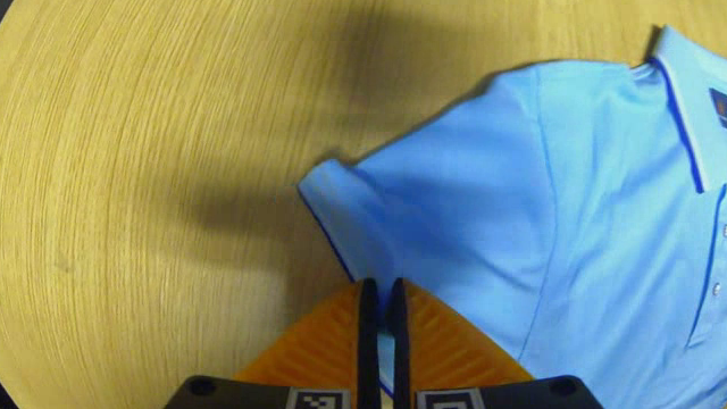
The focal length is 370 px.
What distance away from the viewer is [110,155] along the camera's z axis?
14.3 centimetres

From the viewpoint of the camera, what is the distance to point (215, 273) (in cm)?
14.7

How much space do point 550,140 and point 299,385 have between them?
15.3 cm

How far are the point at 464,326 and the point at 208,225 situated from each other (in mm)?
110

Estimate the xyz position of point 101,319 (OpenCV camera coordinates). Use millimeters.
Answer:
(-136, 76, 146)

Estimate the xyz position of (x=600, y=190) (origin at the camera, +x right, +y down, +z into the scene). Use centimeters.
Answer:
(12.1, -0.4, 15.9)

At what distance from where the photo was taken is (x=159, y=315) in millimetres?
147

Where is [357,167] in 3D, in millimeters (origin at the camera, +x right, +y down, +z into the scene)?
(-3, -17, 146)

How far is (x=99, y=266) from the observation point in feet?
0.475

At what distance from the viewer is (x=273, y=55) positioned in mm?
145

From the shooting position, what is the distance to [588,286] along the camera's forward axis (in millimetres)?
160

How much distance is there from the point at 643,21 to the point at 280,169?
0.248 meters

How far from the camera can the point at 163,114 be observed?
0.142 meters

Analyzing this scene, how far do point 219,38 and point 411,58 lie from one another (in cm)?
9.1

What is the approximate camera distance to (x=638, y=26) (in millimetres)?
156

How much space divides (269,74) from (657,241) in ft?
0.764

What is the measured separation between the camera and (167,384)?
0.148 metres
